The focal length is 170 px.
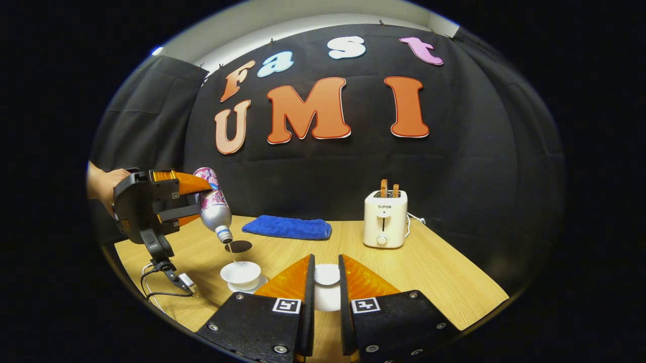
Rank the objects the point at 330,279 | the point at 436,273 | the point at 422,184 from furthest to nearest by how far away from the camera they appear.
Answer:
the point at 422,184 > the point at 436,273 > the point at 330,279

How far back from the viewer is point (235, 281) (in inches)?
7.53

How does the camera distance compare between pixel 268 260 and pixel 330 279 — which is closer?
pixel 330 279

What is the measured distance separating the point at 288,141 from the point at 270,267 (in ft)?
1.80

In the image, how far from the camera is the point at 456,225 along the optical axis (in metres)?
0.48

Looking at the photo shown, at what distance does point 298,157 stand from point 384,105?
0.42 meters

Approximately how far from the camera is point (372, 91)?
1.628 feet

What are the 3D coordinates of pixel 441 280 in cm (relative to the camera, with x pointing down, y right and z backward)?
(21.7, 23.6, -20.4)

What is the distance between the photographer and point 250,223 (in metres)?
0.65

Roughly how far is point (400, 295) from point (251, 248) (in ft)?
1.64

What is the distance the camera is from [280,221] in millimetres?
665

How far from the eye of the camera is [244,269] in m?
0.23

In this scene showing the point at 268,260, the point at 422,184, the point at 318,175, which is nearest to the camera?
the point at 268,260

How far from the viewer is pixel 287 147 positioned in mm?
661

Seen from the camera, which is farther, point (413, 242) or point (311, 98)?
point (311, 98)

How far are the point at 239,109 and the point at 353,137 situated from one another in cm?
65.6

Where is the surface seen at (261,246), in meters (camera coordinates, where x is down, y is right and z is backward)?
(0.227, -0.208, -0.463)

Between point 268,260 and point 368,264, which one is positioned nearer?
point 368,264

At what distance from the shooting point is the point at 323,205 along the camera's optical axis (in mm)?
675

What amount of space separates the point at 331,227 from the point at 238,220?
1.575 ft

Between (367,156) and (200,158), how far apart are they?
3.487 ft

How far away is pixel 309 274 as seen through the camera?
4.30 inches

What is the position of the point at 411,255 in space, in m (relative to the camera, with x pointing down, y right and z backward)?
(0.203, 0.223, -0.334)
